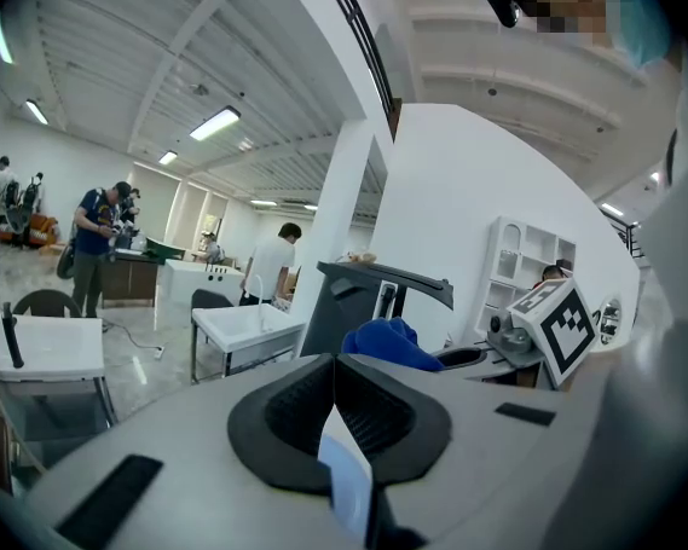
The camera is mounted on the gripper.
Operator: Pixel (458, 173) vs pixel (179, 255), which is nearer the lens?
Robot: pixel (458, 173)
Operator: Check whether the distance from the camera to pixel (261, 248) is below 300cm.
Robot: yes
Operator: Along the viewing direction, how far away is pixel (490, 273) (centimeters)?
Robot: 152cm
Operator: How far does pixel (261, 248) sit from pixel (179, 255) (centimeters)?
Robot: 403cm
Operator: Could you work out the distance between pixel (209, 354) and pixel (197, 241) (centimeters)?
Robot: 421cm
